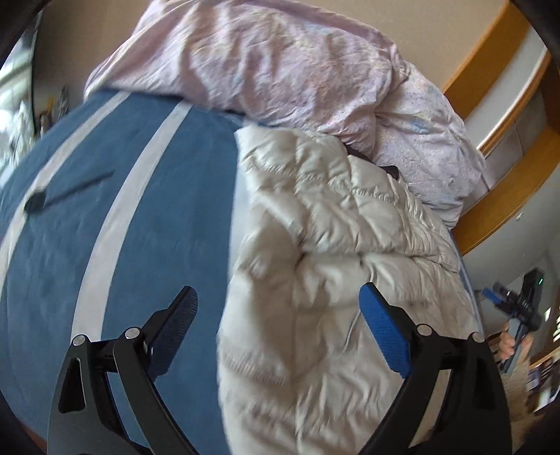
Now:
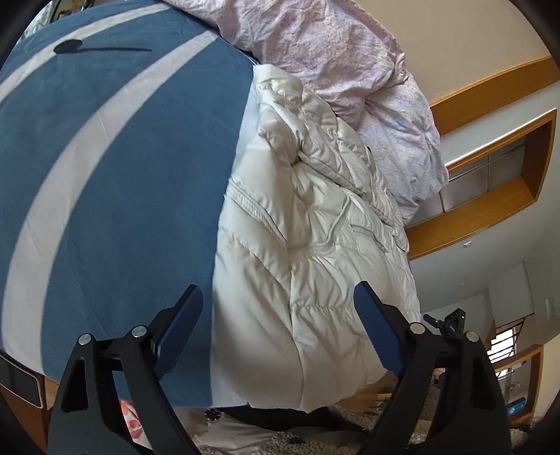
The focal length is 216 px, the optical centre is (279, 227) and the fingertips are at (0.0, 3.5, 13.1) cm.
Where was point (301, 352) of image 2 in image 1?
out of view
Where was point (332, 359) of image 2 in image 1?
out of view
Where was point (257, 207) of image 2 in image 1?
[248, 363]
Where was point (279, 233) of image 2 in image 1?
[277, 378]
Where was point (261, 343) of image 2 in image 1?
out of view
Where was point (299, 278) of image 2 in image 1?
[305, 406]
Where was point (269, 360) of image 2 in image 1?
out of view
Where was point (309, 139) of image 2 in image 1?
[311, 224]
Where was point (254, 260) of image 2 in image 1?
[251, 412]
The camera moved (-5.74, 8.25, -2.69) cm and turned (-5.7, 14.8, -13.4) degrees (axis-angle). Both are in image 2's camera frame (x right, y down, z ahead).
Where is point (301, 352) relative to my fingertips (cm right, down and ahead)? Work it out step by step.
Match in image 1: out of view, so can't triangulate
Depth by eye ~ 12.6 cm
Right of the camera ~ 1.5 cm
Down from the camera ~ 8.3 cm
From the fingertips = (right, down, depth) - fingertips = (1.5, 8.3, 12.6) - (0.0, 3.5, 13.1) = (1.5, 4.8, -0.5) cm
Between the fingers? no
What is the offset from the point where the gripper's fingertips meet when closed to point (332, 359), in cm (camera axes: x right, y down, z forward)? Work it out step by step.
Match in image 1: out of view, so can't triangulate
Depth by eye ~ 14.2 cm
Right of the camera ~ 4.2 cm
Down from the camera ~ 10.3 cm
From the fingertips = (right, down, depth) - fingertips = (4.2, 10.3, 14.2) - (0.0, 3.5, 13.1) = (4.2, 6.8, 1.1) cm
Between the fingers? no
